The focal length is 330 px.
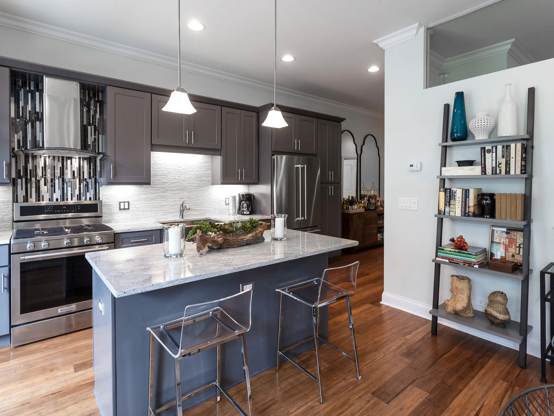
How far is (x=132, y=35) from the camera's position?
3483 mm

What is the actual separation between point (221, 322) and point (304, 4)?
2.65 metres

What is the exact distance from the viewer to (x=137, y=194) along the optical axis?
13.0 ft

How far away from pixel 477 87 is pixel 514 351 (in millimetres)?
2190

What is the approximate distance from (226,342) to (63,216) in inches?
97.9

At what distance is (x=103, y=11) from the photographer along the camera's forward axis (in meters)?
3.00

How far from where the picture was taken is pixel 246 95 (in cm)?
491

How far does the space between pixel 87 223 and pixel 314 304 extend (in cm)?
275

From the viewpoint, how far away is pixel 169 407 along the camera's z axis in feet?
6.17

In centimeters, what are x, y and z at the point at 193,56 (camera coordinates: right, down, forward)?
(-99, -181, 398)

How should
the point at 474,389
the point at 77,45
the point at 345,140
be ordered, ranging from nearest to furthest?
the point at 474,389, the point at 77,45, the point at 345,140

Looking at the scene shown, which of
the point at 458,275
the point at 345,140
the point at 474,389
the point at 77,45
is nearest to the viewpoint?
the point at 474,389

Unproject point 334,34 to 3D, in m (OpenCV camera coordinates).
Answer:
(0.59, -1.79, 3.40)

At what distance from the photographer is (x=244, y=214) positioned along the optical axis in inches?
184

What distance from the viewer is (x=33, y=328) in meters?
2.84

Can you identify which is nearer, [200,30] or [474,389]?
[474,389]

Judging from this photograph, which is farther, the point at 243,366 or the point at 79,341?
the point at 79,341

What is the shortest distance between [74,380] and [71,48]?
3.16 meters

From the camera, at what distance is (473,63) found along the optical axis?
116 inches

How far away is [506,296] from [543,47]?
6.75 ft

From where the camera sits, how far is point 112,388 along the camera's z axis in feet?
5.60

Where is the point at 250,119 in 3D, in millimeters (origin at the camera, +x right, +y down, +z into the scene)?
(-368, -1230, 4610)

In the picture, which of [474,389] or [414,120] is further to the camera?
[414,120]
